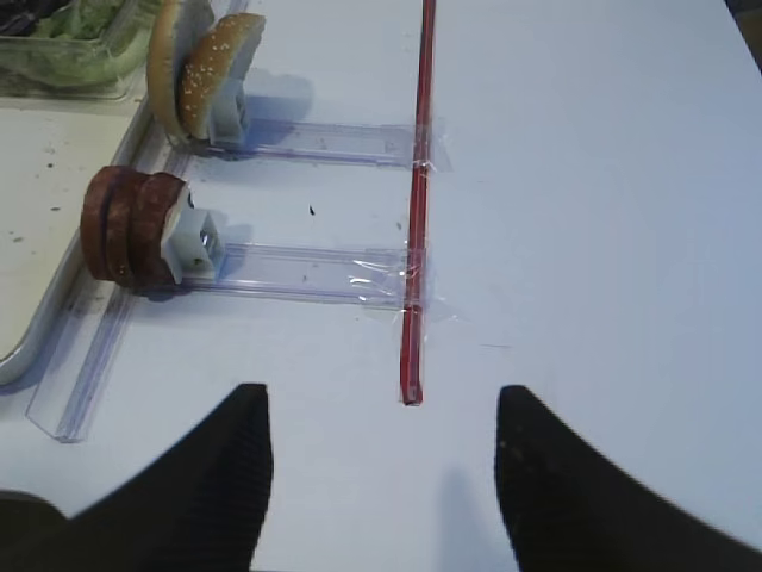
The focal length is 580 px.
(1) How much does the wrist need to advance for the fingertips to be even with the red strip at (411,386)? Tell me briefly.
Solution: 0.163 meters ahead.
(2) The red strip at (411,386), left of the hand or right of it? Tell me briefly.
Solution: Should be right.
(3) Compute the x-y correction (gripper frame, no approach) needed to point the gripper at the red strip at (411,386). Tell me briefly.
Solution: It's 0.016 meters to the right and 0.097 meters down.
